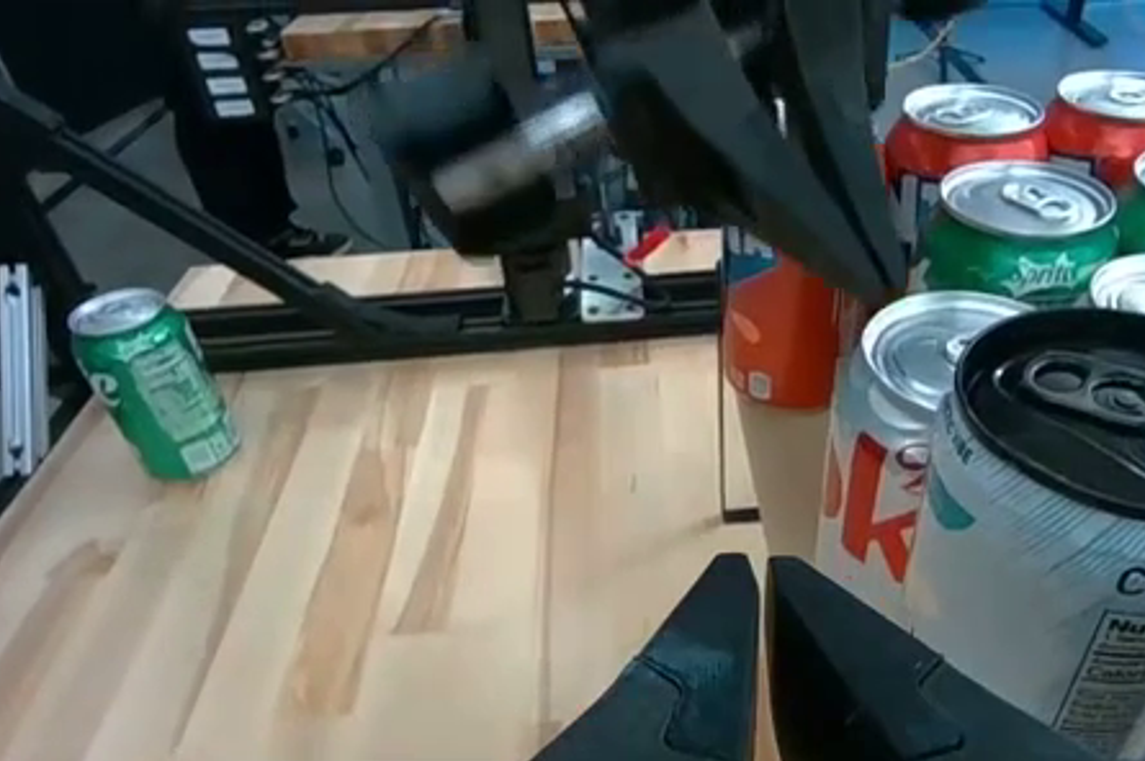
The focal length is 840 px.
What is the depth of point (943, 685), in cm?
7.1
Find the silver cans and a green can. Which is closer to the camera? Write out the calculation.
Silver cans: pixel (1112, 551), depth: about 11.8 cm
Green can: pixel (155, 384), depth: about 52.2 cm
Compare the depths: 11.8 < 52.2
Closer to the camera: silver cans
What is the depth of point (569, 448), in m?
0.595
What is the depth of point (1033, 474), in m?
0.122
